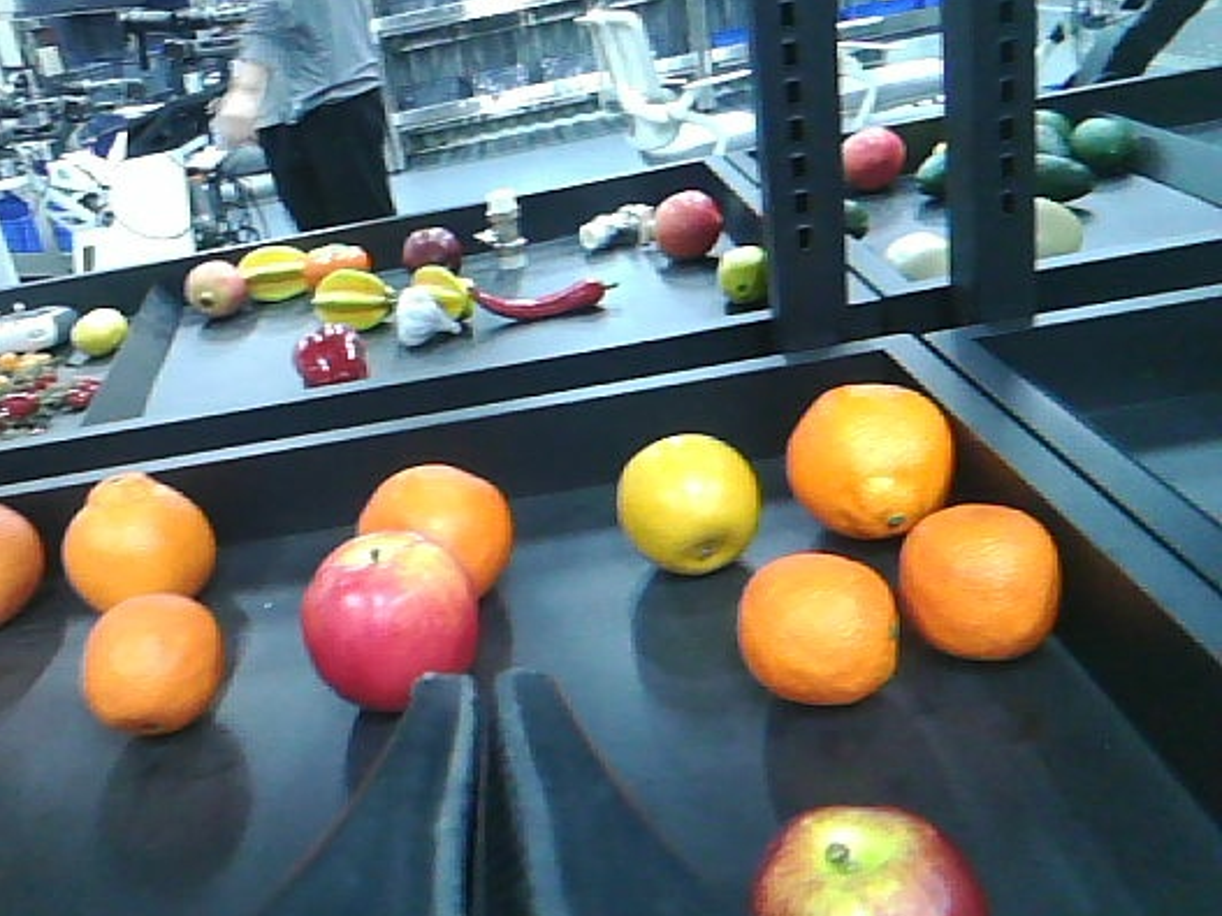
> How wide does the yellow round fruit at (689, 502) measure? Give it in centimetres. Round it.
8
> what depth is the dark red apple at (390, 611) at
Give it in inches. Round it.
23
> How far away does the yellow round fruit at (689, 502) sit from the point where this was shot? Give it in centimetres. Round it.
66
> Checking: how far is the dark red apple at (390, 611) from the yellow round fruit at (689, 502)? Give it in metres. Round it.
0.19
